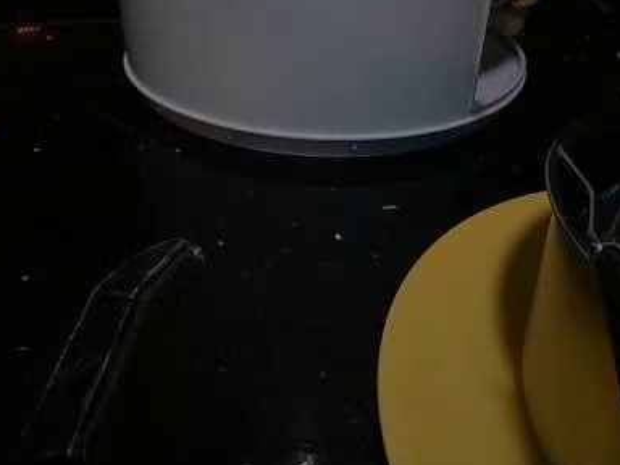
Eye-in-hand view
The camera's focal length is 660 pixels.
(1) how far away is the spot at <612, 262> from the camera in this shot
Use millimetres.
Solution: Around 98 mm
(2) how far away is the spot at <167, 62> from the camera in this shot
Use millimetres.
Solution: Around 308 mm
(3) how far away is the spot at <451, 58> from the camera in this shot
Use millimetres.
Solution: Around 285 mm
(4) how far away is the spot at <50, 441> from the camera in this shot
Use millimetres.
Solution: Around 68 mm
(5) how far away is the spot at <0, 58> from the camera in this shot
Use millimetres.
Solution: Around 382 mm
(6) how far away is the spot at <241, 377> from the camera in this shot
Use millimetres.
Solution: Around 202 mm
